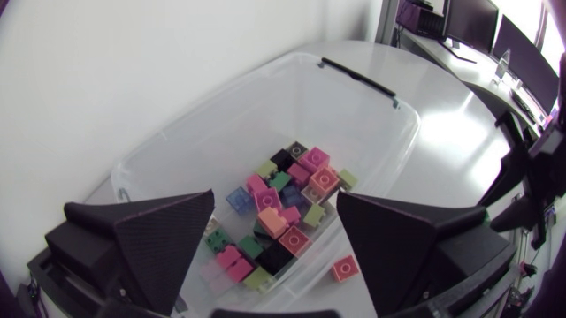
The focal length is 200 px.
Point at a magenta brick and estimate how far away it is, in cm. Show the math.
Position in the image: (315, 160)
Opposite edges: (306, 169), (323, 152)
Span in the image = √((323 - 306)² + (169 - 152)²) = 24 px
Actual span ≈ 3.8 cm
Depth = focal length × actual span / span in the image = 200 × 3.8 / 24 = 31.7 cm
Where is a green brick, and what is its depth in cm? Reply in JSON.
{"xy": [248, 243], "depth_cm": 23.7}
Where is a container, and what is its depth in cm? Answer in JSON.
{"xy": [297, 101], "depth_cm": 30.2}
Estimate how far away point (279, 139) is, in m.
0.333
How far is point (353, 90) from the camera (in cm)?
22.8
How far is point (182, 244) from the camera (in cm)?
7.0
